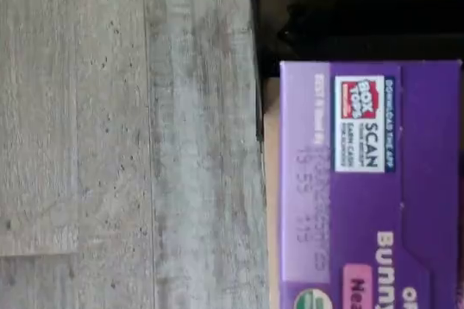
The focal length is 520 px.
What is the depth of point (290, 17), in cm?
25.6
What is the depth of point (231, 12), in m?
0.419
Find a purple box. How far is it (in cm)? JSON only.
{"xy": [368, 150], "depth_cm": 13.2}
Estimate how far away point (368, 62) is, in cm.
13.4
